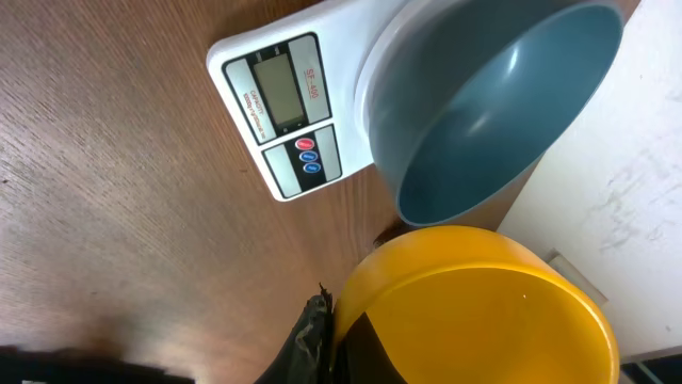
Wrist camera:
What's the spatial distance between the point at column 659, row 62 and the point at column 157, row 164 (mm)? Leave out the unit.
562

I want the one farther from the camera, the point at column 244, row 102 or the point at column 409, row 206.
point at column 409, row 206

Of the point at column 262, row 221 and the point at column 659, row 62, which sits deeper in the scene?
point at column 659, row 62

What is the distance between the camera and the point at column 524, row 324 (mm)? Leave out the unit.
110

I need to know if the point at column 157, row 164 is closer than 350 millimetres to the camera.
Yes.

